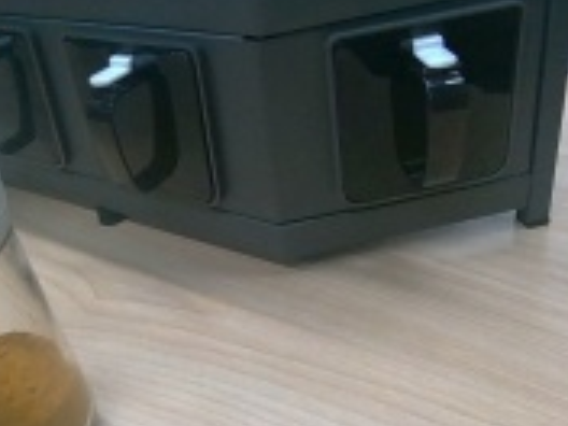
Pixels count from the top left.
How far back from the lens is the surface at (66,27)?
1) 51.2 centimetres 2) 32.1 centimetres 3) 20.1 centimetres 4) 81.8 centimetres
2
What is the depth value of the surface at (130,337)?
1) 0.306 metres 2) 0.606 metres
1
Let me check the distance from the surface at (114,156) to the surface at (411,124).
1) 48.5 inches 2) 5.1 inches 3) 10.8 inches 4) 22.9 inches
2
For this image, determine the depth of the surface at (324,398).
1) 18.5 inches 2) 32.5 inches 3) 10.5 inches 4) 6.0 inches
3
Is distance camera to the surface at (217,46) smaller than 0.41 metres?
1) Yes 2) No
1
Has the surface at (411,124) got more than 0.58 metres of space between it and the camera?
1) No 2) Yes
1
